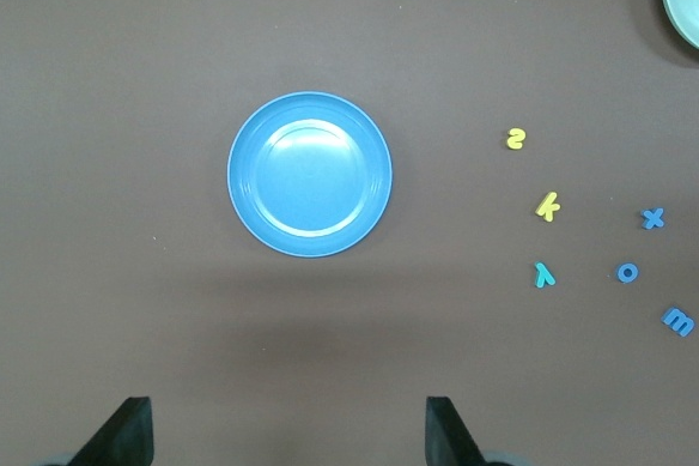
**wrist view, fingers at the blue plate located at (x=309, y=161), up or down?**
up

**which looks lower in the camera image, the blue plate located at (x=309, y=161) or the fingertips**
the fingertips

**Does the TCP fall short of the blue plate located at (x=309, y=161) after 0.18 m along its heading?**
yes

